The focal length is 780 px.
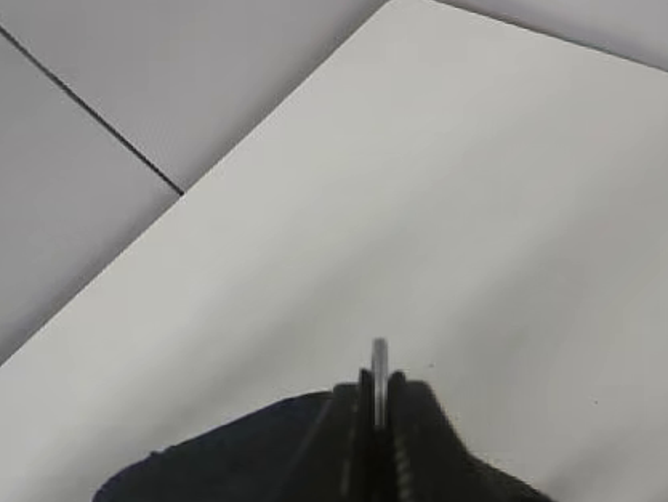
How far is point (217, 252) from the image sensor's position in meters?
0.66

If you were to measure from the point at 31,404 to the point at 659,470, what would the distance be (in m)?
0.55

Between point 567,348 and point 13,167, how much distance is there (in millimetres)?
540

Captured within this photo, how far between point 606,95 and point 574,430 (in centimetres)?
23.0

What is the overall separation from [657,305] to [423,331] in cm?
13.4

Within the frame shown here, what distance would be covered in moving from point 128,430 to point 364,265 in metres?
0.21

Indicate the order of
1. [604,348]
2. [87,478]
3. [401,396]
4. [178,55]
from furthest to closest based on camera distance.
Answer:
[178,55]
[87,478]
[604,348]
[401,396]

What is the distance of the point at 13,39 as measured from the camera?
2.199ft

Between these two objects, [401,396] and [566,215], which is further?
[566,215]

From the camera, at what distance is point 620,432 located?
32.5 cm

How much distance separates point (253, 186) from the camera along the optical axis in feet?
2.30

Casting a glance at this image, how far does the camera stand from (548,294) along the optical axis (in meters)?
0.40

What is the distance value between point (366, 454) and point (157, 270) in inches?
25.10

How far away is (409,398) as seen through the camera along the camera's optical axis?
0.11 metres

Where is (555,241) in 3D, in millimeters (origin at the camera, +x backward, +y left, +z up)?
(-423, -121, 5)

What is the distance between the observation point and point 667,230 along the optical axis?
379 millimetres

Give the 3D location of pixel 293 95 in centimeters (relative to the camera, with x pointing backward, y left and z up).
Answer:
(-77.4, 3.8, 15.1)

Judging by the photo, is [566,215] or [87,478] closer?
[566,215]

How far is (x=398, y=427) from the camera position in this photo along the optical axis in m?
0.10

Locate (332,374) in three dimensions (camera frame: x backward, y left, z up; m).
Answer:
(-0.468, 0.001, -0.074)

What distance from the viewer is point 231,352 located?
1.808ft

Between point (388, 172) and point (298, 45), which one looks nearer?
point (388, 172)

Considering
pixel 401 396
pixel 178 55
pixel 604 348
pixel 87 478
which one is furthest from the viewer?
pixel 178 55
